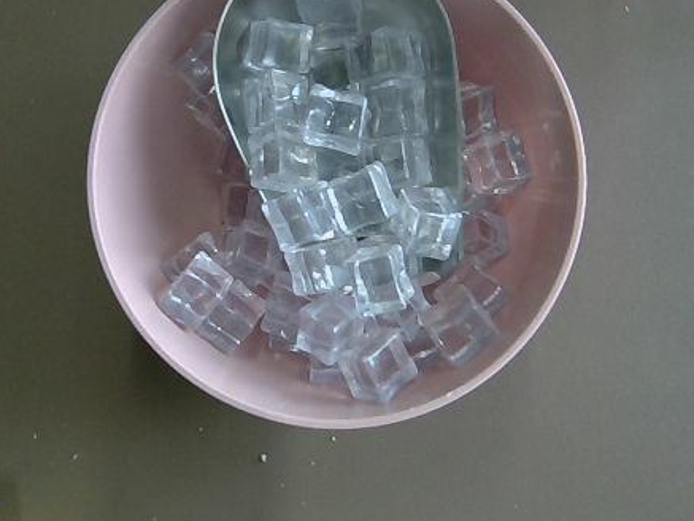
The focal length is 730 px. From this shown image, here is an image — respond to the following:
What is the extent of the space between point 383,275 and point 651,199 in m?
0.17

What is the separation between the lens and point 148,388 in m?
0.38

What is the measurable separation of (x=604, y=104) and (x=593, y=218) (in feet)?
0.20

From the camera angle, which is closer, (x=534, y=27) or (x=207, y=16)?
(x=207, y=16)

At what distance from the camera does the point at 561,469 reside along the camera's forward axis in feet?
1.24

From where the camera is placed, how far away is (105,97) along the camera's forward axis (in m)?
0.29

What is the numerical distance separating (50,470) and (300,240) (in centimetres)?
19.4

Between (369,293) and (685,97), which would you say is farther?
(685,97)

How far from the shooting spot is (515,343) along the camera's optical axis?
11.27 inches

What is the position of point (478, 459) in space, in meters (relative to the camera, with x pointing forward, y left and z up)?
(0.377, -0.066, -0.101)

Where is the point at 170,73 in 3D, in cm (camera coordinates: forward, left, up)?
(32.4, 7.9, 8.4)

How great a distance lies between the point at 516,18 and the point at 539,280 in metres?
0.11

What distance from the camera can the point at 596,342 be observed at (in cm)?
38.1

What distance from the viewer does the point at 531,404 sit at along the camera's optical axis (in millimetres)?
379

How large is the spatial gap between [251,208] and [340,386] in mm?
93

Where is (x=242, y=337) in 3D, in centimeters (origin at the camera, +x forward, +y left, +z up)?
(32.4, 4.7, -3.4)

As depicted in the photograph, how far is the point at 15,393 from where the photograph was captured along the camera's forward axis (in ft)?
1.25

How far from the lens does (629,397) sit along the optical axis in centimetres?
37.9

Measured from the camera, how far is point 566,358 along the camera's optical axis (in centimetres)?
38.1

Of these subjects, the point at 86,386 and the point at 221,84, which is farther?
the point at 86,386

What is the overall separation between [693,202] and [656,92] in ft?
0.20
